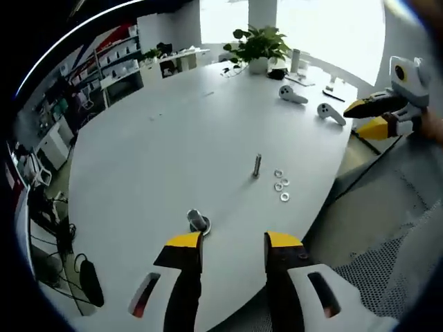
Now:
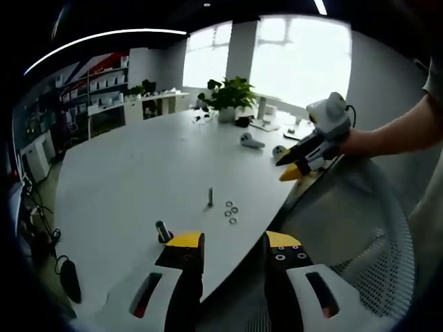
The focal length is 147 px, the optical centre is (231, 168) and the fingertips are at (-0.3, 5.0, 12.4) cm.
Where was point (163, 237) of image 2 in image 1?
[194, 226]
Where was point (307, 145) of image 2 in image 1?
[383, 103]
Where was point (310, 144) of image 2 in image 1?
[387, 104]
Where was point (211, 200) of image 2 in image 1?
[257, 170]
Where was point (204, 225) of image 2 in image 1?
[249, 203]
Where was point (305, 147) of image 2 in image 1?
[380, 105]
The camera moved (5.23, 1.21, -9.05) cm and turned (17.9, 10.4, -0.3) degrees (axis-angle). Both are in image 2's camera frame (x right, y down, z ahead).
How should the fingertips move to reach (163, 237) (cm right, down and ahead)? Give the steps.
Same point in image 1: (194, 226)
Lens distortion: too large to triangulate
Depth ≈ 25.3 cm
Right of the camera ≈ -14.1 cm
Down from the camera ≈ 14.1 cm
From the fingertips = (right, down, depth) − fingertips = (-14.1, 14.1, 25.3) − (-0.3, 5.0, 12.4) = (-13.8, 9.1, 12.9) cm
Between the fingers? no
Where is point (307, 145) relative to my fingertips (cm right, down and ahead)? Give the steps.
Same point in image 1: (383, 103)
Lens distortion: too large to triangulate
Depth ≈ 28.5 cm
Right of the camera ≈ 16.4 cm
Down from the camera ≈ -5.0 cm
From the fingertips = (right, down, depth) − fingertips = (16.4, -5.0, 28.5) − (-0.3, 5.0, 12.4) = (16.7, -10.0, 16.1) cm
Between the fingers? no
